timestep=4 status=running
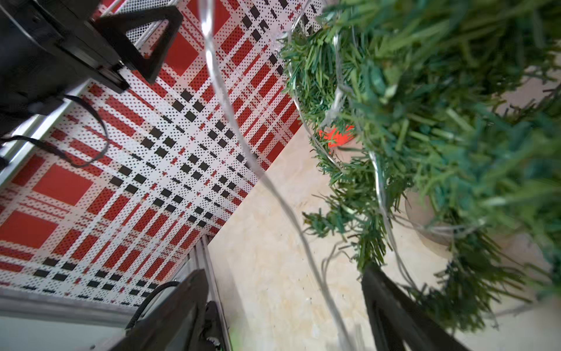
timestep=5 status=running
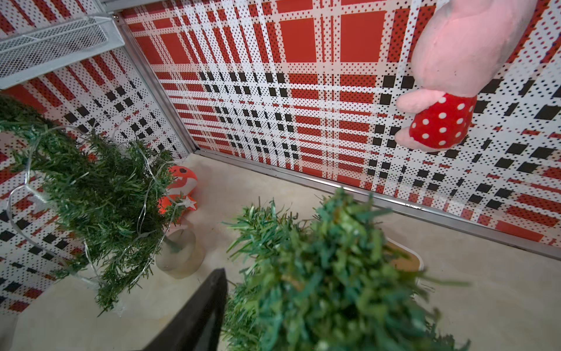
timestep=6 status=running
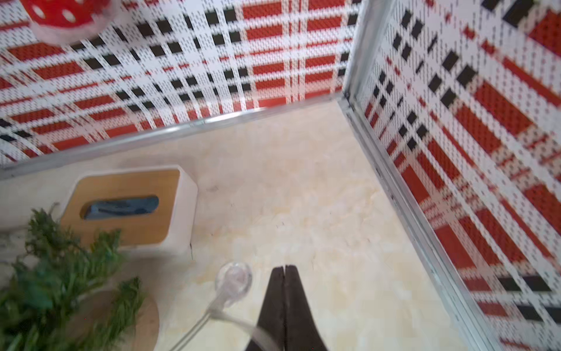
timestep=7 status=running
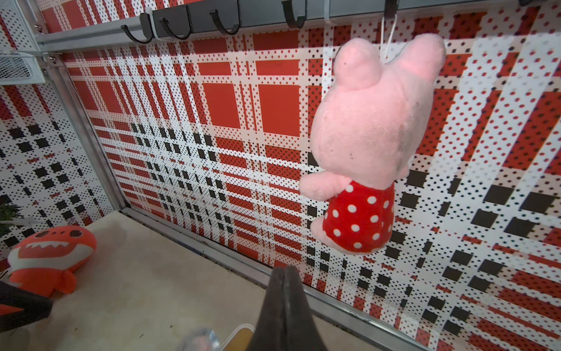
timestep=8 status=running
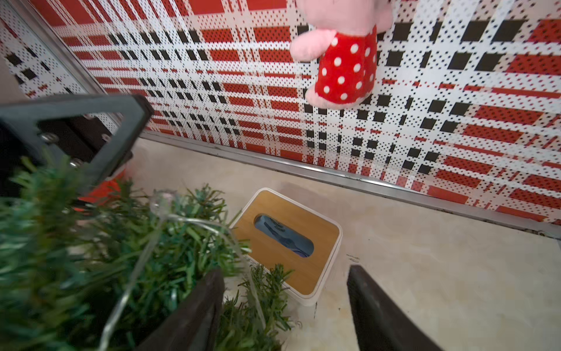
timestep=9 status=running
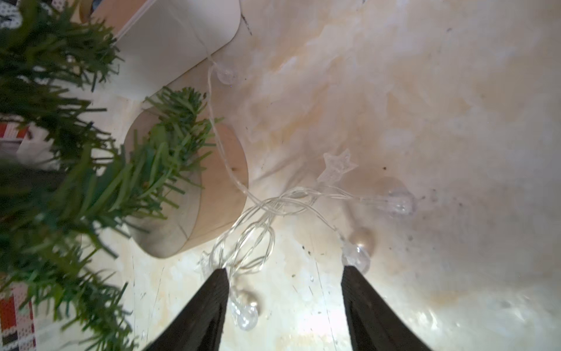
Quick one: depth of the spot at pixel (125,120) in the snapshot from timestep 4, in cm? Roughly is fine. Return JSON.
{"answer_cm": 44}
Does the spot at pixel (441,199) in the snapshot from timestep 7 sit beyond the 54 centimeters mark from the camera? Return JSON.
{"answer": false}
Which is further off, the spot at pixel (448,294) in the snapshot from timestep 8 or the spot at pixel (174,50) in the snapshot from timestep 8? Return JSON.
{"answer": "spot at pixel (174,50) in the snapshot from timestep 8"}
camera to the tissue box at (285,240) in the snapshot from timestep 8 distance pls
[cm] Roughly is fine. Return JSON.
{"answer_cm": 33}
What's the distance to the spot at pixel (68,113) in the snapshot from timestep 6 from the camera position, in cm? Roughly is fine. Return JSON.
{"answer_cm": 41}
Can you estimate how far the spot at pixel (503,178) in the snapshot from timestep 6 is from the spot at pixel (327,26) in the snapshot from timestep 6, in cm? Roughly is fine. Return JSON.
{"answer_cm": 36}
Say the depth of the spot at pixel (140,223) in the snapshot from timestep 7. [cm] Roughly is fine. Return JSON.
{"answer_cm": 64}
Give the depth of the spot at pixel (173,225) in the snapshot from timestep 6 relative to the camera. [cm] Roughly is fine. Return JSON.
{"answer_cm": 29}
